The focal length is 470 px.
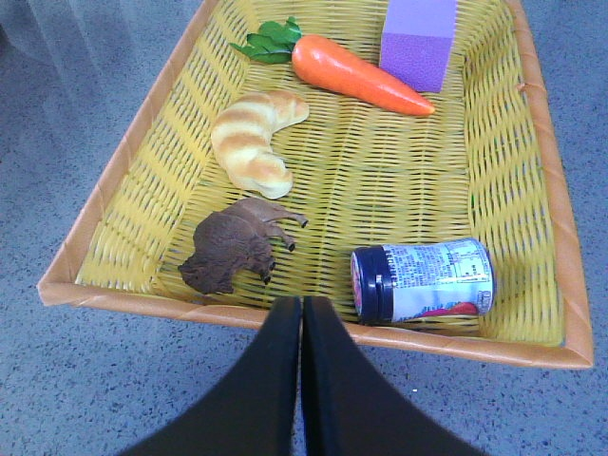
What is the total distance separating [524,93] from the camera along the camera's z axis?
36.2cm

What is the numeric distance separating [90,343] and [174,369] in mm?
61

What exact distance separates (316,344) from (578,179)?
38.3 cm

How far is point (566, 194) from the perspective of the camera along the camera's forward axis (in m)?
0.294

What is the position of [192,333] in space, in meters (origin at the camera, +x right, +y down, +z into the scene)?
(-0.073, 0.079, 0.317)

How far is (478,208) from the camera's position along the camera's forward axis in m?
0.354

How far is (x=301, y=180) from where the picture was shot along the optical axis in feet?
1.258

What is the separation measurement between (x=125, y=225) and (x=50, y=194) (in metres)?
0.126

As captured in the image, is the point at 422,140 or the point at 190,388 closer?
the point at 190,388

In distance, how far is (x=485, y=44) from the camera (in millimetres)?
450

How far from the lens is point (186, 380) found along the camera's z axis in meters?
0.301

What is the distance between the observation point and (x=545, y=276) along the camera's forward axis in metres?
0.270

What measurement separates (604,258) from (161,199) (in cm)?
32.6

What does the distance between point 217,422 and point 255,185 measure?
0.302 meters

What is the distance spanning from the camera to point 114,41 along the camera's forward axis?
19.82 inches

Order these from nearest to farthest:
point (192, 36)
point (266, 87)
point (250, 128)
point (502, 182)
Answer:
point (502, 182) → point (250, 128) → point (192, 36) → point (266, 87)

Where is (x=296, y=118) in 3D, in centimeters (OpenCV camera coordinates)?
(-0.4, -8.7, 41.3)

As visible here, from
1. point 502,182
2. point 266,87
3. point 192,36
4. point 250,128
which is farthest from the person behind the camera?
point 266,87

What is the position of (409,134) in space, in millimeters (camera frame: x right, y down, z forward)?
(96, -73, 413)

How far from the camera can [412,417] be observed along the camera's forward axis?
2.61 inches

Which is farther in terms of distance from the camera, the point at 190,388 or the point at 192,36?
the point at 192,36

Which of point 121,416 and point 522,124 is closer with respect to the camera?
point 121,416

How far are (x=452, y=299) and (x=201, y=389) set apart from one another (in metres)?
0.164
